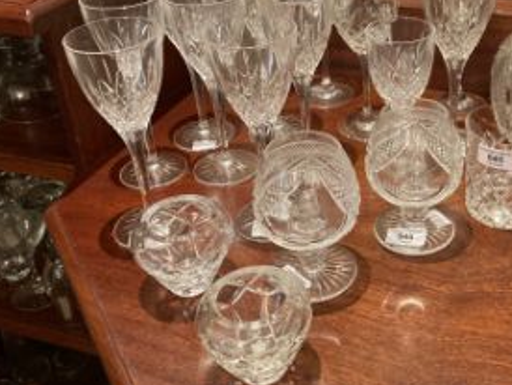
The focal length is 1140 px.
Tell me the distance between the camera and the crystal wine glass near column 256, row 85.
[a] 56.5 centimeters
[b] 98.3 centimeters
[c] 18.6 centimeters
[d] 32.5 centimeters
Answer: [b] 98.3 centimeters
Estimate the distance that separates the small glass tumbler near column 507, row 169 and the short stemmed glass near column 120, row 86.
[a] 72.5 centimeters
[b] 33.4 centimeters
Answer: [b] 33.4 centimeters
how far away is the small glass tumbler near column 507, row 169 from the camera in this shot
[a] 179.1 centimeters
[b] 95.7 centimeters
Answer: [b] 95.7 centimeters
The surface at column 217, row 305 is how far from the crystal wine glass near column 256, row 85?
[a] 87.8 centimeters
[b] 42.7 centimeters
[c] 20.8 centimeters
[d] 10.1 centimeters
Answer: [c] 20.8 centimeters
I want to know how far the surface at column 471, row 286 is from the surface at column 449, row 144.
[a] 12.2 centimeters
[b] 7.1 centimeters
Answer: [a] 12.2 centimeters
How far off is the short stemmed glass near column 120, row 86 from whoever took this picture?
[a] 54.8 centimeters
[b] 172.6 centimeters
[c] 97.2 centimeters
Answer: [c] 97.2 centimeters
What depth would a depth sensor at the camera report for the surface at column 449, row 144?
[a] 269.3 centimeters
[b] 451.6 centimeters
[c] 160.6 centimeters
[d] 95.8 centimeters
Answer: [d] 95.8 centimeters
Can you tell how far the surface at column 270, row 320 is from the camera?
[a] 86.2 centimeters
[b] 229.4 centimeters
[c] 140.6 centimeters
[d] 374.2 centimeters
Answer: [a] 86.2 centimeters
